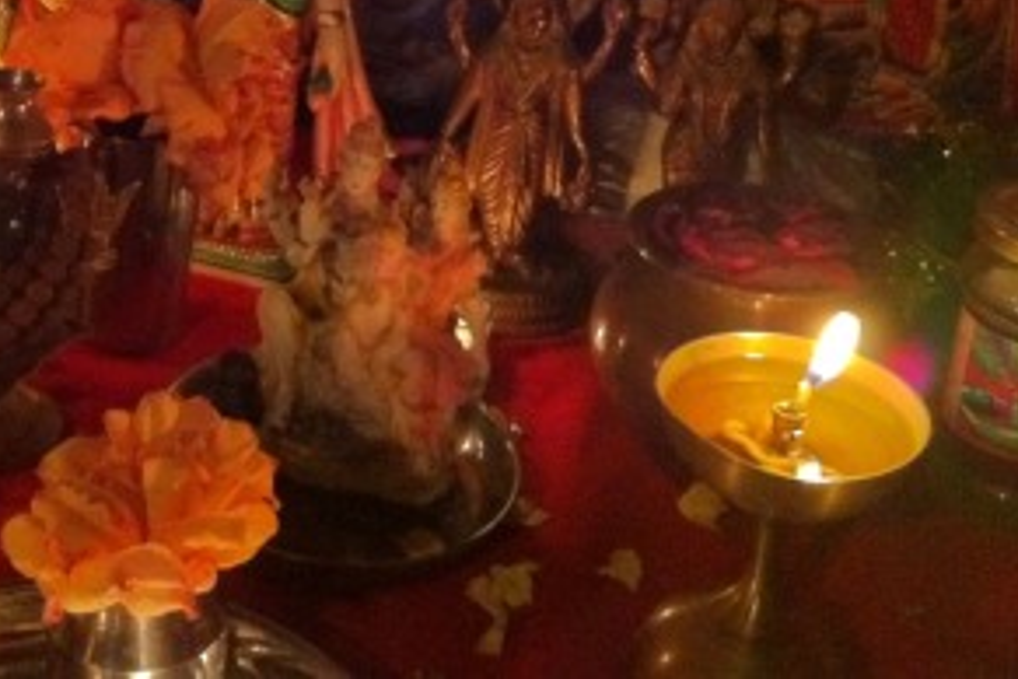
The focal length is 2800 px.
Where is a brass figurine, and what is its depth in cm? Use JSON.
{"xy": [529, 110], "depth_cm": 99.5}
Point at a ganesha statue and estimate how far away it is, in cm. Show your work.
Pixel: (372, 327)
Edge pixels: (365, 495), (376, 124)
Size in pixels = sqrt((376 - 365)^2 + (495 - 124)^2) = 371 px
Actual size: about 11.9 cm
Distance = focal length * actual size / size in pixels = 2800 * 11.9 / 371 = 89.8 cm
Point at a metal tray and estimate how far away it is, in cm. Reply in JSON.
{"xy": [33, 649], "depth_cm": 85.8}
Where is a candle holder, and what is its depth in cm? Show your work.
Pixel: (774, 488)
Edge pixels: (732, 677), (809, 341)
Size in pixels = sqrt((809 - 732)^2 + (677 - 341)^2) = 345 px
Actual size: about 10.3 cm
Distance = focal length * actual size / size in pixels = 2800 * 10.3 / 345 = 83.6 cm
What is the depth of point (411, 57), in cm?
112.2
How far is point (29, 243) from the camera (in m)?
0.91
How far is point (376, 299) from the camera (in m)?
0.89
